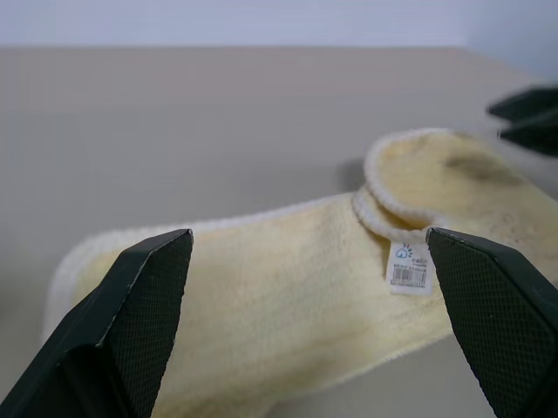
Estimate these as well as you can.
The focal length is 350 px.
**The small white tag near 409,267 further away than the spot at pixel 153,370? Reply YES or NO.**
YES

